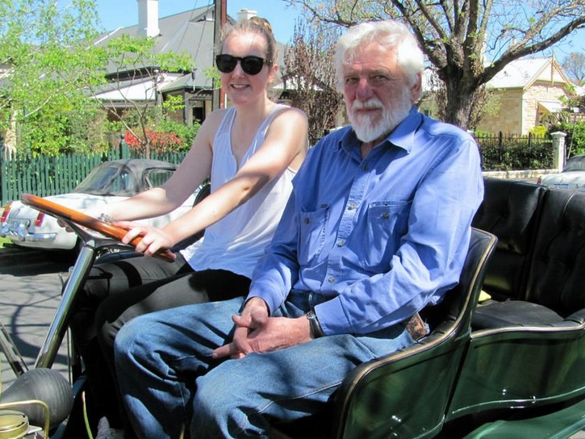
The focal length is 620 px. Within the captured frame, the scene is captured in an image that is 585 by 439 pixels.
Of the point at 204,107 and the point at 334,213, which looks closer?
the point at 334,213

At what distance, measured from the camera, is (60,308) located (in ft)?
6.90

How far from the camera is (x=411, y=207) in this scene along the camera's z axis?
7.04ft

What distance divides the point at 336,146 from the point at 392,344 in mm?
880

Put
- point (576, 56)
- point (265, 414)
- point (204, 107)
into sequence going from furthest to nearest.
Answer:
point (204, 107) → point (576, 56) → point (265, 414)

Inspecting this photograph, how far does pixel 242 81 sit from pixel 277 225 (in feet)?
2.16

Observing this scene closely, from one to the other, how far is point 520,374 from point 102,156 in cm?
1365

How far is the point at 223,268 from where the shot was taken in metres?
2.64

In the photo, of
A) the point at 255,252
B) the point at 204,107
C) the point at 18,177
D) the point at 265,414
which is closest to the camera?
the point at 265,414

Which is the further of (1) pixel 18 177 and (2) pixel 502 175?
(2) pixel 502 175

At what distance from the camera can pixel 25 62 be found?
14.2m

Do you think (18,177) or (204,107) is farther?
(204,107)

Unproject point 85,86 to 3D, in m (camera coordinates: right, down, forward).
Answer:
(-5.16, -3.30, 15.43)

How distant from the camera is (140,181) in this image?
355 inches

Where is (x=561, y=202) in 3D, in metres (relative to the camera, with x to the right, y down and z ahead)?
(1.44, -0.09, 3.26)

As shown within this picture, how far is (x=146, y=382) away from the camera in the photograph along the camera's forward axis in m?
2.07

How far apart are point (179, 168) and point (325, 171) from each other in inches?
36.1

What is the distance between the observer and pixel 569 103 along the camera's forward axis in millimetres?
29275

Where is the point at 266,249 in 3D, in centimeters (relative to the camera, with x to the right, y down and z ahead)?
(-11, 12, 252)

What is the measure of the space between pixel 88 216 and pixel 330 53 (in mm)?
19905

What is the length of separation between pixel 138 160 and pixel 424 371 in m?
7.96

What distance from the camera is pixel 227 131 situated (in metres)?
2.94

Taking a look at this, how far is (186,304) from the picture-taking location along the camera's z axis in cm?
242
